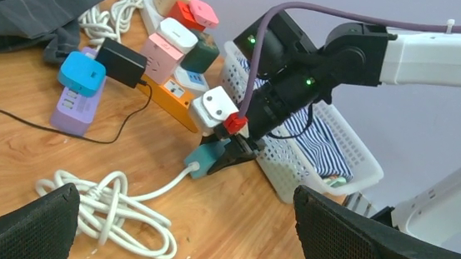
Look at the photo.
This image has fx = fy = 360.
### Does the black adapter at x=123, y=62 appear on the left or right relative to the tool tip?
Left.

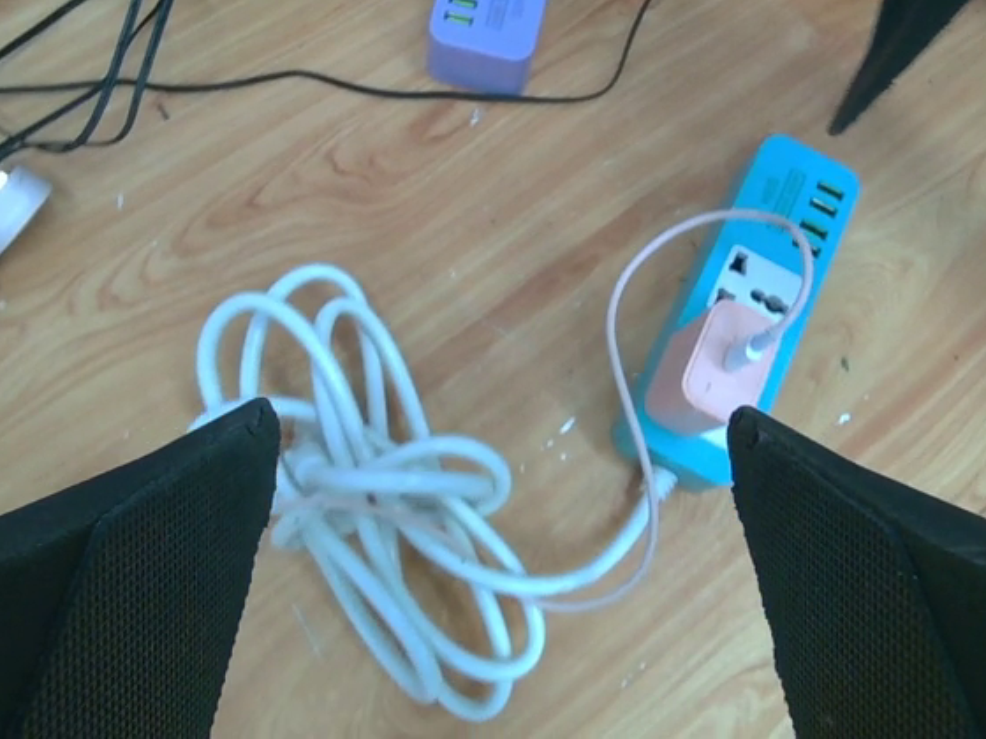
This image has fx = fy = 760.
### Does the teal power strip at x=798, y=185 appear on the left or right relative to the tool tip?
Right.

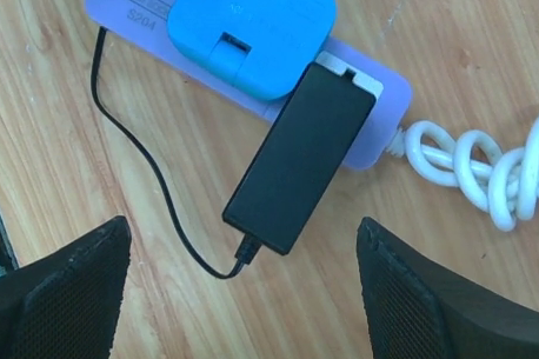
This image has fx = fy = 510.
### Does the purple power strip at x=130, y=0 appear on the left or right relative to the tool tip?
Left.

